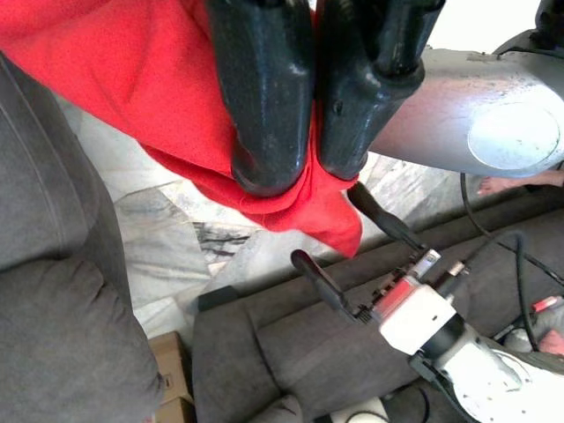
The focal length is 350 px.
Who is nearer to the camera, the spot at (508, 354) or the spot at (243, 210)?
=> The spot at (243, 210).
ok so the spot at (77, 159) and the spot at (27, 255), which one is further away from the camera in this shot
=> The spot at (77, 159).
Please compare the spot at (461, 159) and the spot at (204, 213) and say which is nearer to the camera.
=> The spot at (461, 159).
What's the 3D distance the spot at (77, 159) to the spot at (508, 354)?
=> 0.520 meters.
What's the distance from my viewpoint to the spot at (358, 389)?
=> 1.077 meters.
